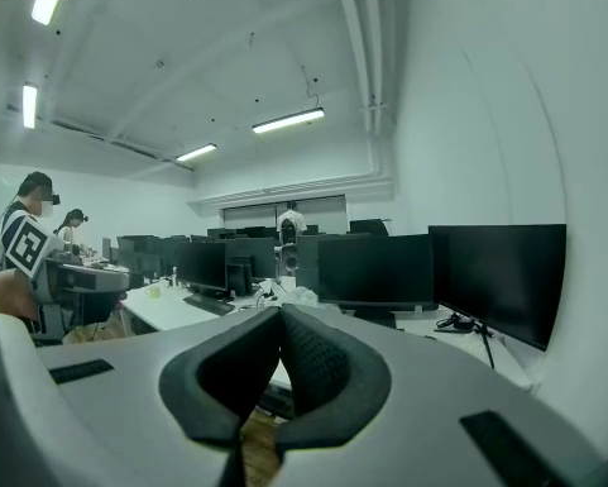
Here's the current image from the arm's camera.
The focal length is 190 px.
How far off is the point at (138, 258) from whoever took this picture (m)? 1.92 m.
How far do you reckon the point at (287, 30) is from the point at (376, 128) (m)? ~2.13 m
Please verify whether the lens is less than 2 m from the point at (268, 160). Yes or no? No
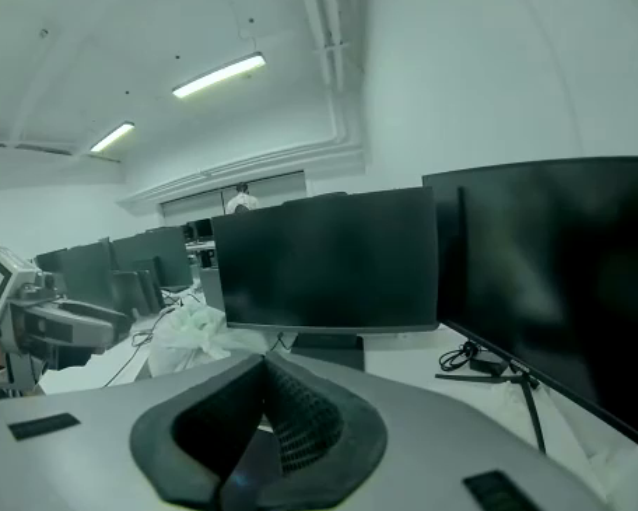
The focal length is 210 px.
How far off is the point at (171, 279) from whoever took this picture (m)? 0.95 m.
How far do you reckon the point at (171, 279) is from the point at (371, 297) (m)? ~1.02 m
Please verify whether the lens is less than 0.1 m from the point at (368, 388). Yes or no? Yes
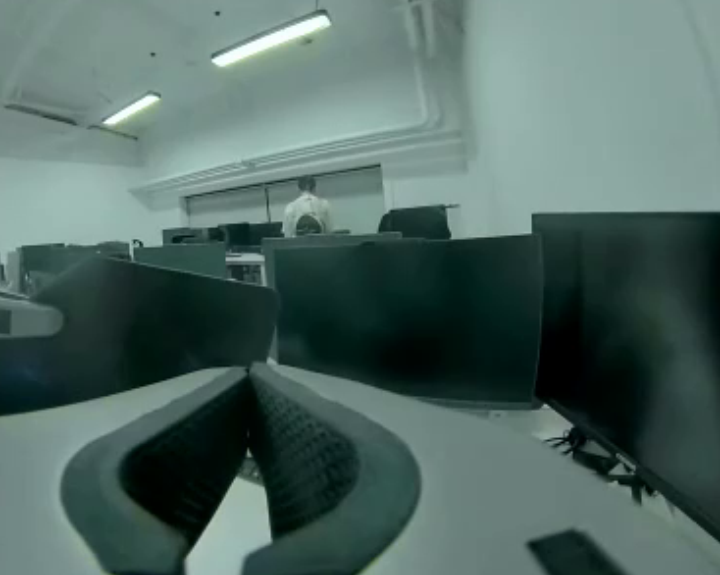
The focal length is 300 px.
How far off is the point at (520, 201) from whoever took this picture (m)? 1.79 m.
How far do you reckon the point at (212, 207) is from the point at (222, 169) (m)? ~0.98 m
Please verify whether the lens is less than 7 m from the point at (148, 120). Yes or no? Yes
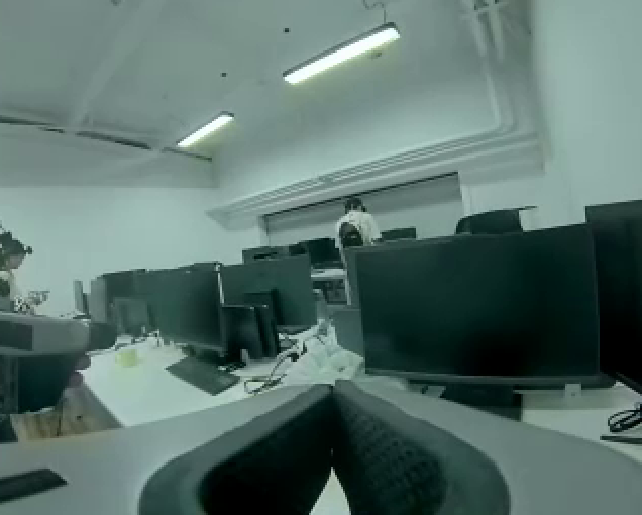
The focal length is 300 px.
How far off is the point at (459, 21) from whoever took this picture (m)? 2.40 m.
How far do you reckon the point at (598, 156) is from the point at (307, 17) (m)? ~2.74 m
Please verify whether the lens is less than 2.9 m from the point at (311, 334). Yes or no? Yes
